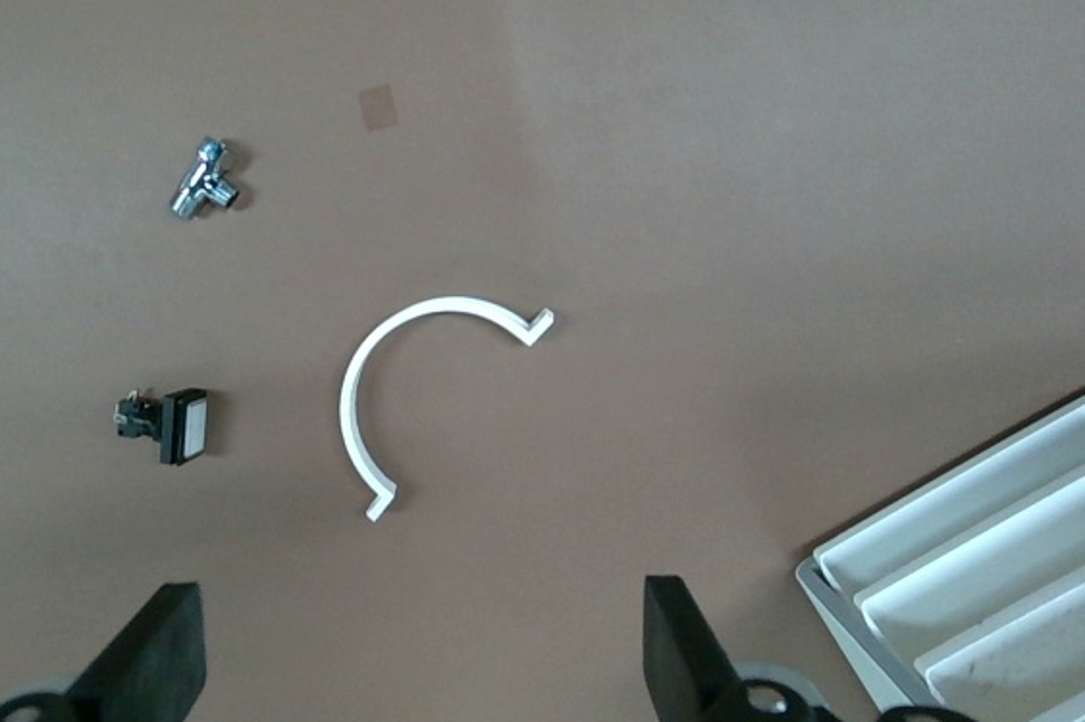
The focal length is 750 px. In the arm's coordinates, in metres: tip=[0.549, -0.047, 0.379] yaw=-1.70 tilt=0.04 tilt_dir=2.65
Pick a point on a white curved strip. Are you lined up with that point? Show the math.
White curved strip: pixel (527, 332)
Where the gripper would land: (468, 331)
Error right in the picture ≈ 0.042 m
Error up in the picture ≈ 0.001 m
Picture right, in the arm's axes = (cos(yaw), sin(yaw)) = (cos(-1.70), sin(-1.70)) = (-0.129, -0.992)
Picture up, in the arm's axes = (-sin(yaw), cos(yaw)) = (0.992, -0.129)
Move = error right × picture right + error up × picture up = 0.042 × (-0.129, -0.992) + 0.001 × (0.992, -0.129) = (-0.004, -0.042) m
New position = tip + move = (0.549, -0.047) + (-0.004, -0.042) = (0.545, -0.089) m
Distance to move = √((-0.004)² + (-0.042)²) = 0.042 m
Lined up (within 0.02 m)? 0.042 ≥ 0.02, so no
